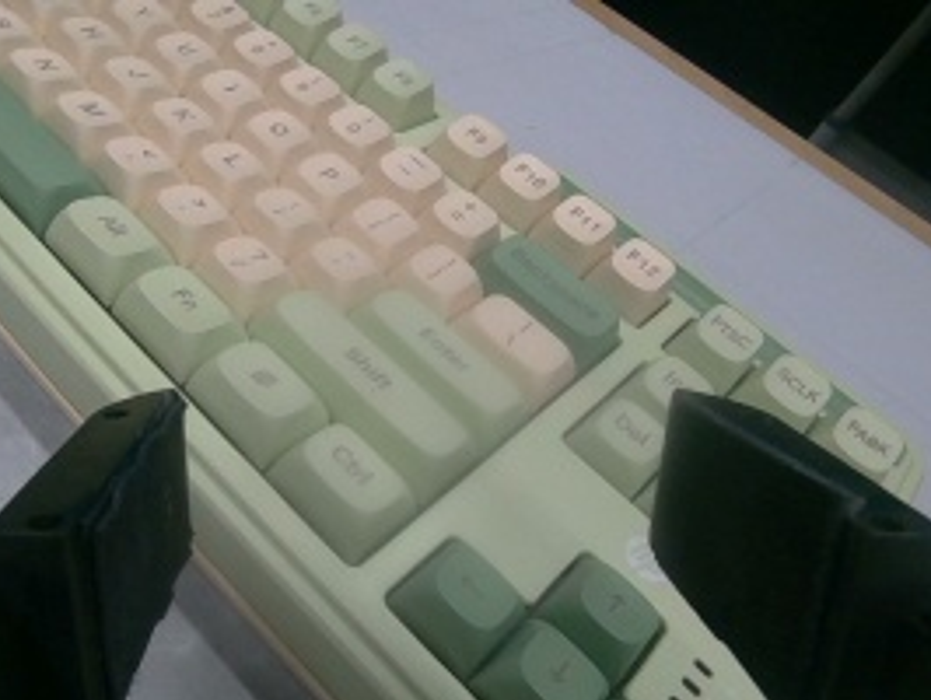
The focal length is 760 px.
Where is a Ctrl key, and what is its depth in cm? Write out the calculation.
Location: (334, 481)
Edges: (301, 446), (388, 533)
Size in pixels = √((388 − 301)² + (533 − 446)²) = 123 px
Real size ≈ 2.1 cm
Distance from the camera = focal length × real size / size in pixels = 760 × 2.1 / 123 = 13.0 cm
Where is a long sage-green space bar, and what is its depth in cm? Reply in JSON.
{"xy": [15, 152], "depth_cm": 15.9}
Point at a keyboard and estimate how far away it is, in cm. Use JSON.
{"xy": [190, 180], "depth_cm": 17.6}
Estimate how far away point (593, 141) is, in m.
0.316
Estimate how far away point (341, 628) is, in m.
0.124
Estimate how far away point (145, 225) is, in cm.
15.7
